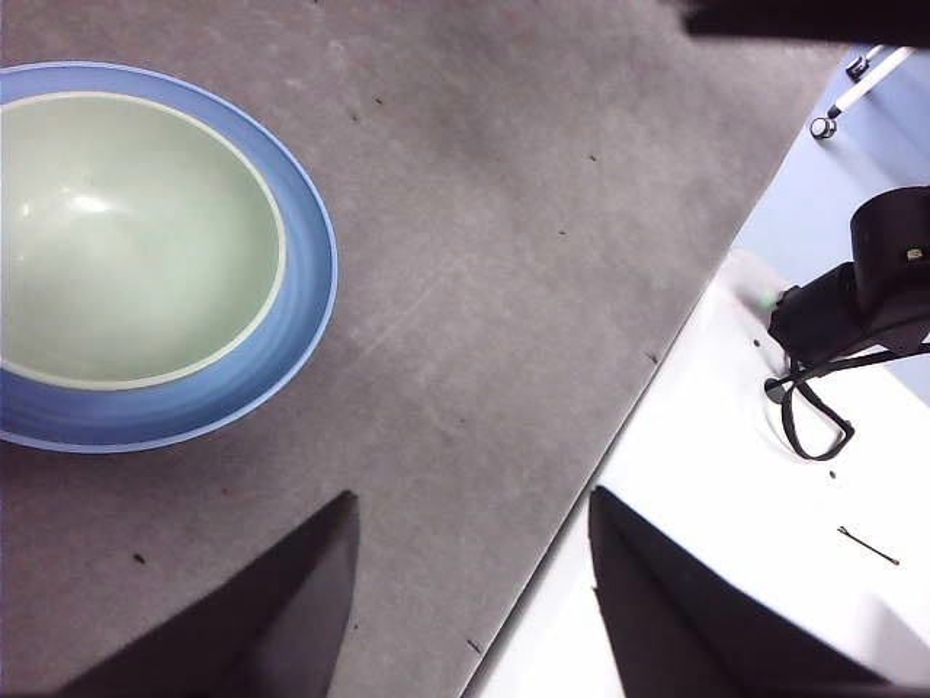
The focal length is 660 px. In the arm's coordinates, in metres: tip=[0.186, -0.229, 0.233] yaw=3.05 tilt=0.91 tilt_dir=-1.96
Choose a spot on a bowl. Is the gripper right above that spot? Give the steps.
Bowl: pixel (122, 239)
Where the gripper would land: (311, 626)
Error right in the picture ≈ -0.111 m
Error up in the picture ≈ 0.162 m
Picture right, in the arm's axes = (cos(yaw), sin(yaw)) = (cos(3.05), sin(3.05)) = (-0.996, 0.091)
Picture up, in the arm's axes = (-sin(yaw), cos(yaw)) = (-0.091, -0.996)
Move = error right × picture right + error up × picture up = -0.111 × (-0.996, 0.091) + 0.162 × (-0.091, -0.996) = (0.096, -0.171) m
Target = tip + move = (0.186, -0.229) + (0.096, -0.171) = (0.282, -0.400) m
Length of the move = √(0.096² + (-0.171)²) = 0.196 m
Lined up (within 0.02 m)? 0.196 ≥ 0.02, so no
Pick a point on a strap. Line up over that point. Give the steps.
Strap: pixel (839, 365)
Where the gripper would land: (311, 626)
Error right in the picture ≈ 0.334 m
Error up in the picture ≈ 0.175 m
Picture right, in the arm's axes = (cos(yaw), sin(yaw)) = (cos(3.05), sin(3.05)) = (-0.996, 0.091)
Picture up, in the arm's axes = (-sin(yaw), cos(yaw)) = (-0.091, -0.996)
Move = error right × picture right + error up × picture up = 0.334 × (-0.996, 0.091) + 0.175 × (-0.091, -0.996) = (-0.349, -0.144) m
Target = tip + move = (0.186, -0.229) + (-0.349, -0.144) = (-0.163, -0.373) m
Length of the move = √((-0.349)² + (-0.144)²) = 0.378 m
Lined up already (within 0.02 m)? 0.378 ≥ 0.02, so no
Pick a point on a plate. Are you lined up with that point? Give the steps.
Plate: pixel (297, 311)
Where the gripper would land: (311, 626)
Error right in the picture ≈ -0.029 m
Error up in the picture ≈ 0.133 m
Picture right, in the arm's axes = (cos(yaw), sin(yaw)) = (cos(3.05), sin(3.05)) = (-0.996, 0.091)
Picture up, in the arm's axes = (-sin(yaw), cos(yaw)) = (-0.091, -0.996)
Move = error right × picture right + error up × picture up = -0.029 × (-0.996, 0.091) + 0.133 × (-0.091, -0.996) = (0.017, -0.135) m
Target = tip + move = (0.186, -0.229) + (0.017, -0.135) = (0.203, -0.364) m
Length of the move = √(0.017² + (-0.135)²) = 0.136 m
Lined up (within 0.02 m)? 0.136 ≥ 0.02, so no
